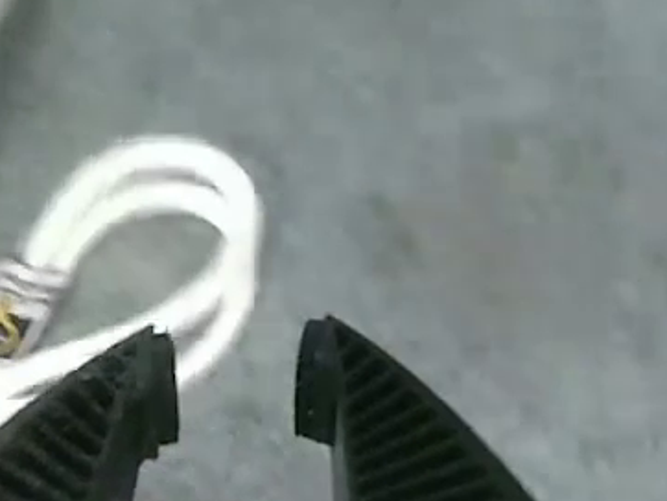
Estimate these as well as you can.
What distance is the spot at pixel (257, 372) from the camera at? The depth is 18.1 cm.
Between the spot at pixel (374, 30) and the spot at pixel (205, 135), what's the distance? Straight line: 3.6 cm.
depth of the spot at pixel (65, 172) The camera is 15.6 cm from the spot at pixel (65, 172).
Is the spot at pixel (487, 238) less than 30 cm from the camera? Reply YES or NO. YES.
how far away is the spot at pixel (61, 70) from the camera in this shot Its depth is about 14.6 cm.
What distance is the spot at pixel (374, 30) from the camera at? 14.6 cm from the camera.
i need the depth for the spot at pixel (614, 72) It's about 15.2 cm away.
